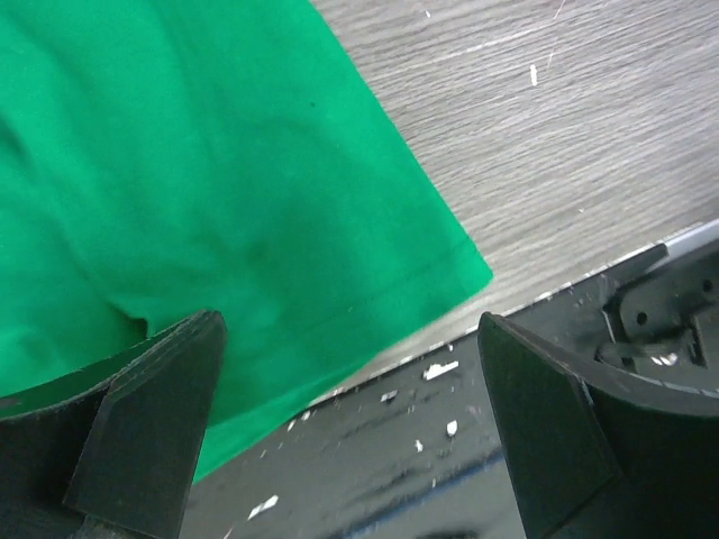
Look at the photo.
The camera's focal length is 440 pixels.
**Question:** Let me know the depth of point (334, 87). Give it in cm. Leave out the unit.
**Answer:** 16.5

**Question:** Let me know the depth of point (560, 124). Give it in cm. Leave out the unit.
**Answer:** 19.9

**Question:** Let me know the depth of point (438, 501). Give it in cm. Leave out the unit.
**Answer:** 19.8

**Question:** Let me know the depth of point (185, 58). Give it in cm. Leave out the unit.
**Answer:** 14.8

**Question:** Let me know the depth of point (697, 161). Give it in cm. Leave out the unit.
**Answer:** 21.7

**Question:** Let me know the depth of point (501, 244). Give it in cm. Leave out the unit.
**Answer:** 19.7

